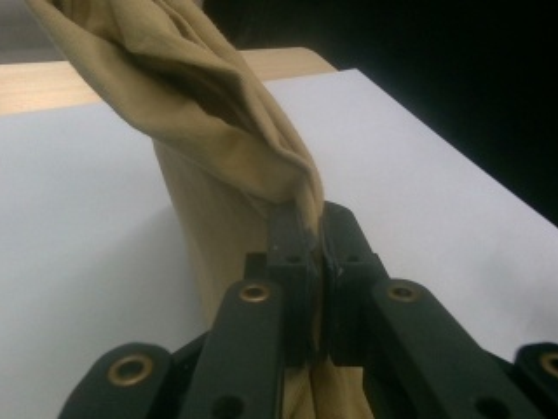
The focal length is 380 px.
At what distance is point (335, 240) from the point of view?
9.0cm

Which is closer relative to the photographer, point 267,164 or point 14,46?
point 267,164

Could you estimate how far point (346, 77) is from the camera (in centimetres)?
55.6

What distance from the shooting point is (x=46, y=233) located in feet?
0.79

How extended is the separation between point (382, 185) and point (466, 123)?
82.3cm

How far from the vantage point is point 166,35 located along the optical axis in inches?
3.78

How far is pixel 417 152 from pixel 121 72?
440 mm

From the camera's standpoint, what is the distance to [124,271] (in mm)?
242

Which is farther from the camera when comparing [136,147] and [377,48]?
[377,48]

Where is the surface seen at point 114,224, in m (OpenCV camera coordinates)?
(-0.115, 0.010, 0.261)

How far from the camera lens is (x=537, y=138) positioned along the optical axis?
39.00 inches

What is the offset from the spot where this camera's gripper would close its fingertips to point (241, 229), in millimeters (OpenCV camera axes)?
(-20, 0, 19)

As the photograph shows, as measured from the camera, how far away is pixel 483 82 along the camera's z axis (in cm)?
101.5

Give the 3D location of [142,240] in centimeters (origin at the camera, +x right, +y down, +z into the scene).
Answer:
(-9.5, 2.1, 26.1)

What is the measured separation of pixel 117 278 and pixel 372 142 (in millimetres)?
334

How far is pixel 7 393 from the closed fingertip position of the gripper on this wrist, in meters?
0.17

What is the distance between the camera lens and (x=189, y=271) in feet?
0.85

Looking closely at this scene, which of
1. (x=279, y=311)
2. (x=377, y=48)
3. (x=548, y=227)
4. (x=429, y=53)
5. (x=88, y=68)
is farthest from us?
(x=377, y=48)

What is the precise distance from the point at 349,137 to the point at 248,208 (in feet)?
1.15

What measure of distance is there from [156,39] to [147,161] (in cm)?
22.9

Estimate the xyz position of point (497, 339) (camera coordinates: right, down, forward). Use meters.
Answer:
(0.183, 0.109, 0.319)

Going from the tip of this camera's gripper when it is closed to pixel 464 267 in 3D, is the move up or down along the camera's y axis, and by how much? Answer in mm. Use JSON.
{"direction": "down", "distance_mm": 48}

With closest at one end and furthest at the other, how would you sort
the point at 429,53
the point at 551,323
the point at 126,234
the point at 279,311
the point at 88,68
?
the point at 279,311 → the point at 88,68 → the point at 126,234 → the point at 551,323 → the point at 429,53

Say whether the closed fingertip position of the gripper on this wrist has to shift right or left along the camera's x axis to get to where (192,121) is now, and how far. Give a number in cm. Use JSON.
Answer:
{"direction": "left", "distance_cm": 3.0}

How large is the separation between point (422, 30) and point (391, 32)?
0.09 metres

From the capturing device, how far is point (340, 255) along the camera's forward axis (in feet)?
0.27

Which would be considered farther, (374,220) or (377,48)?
(377,48)
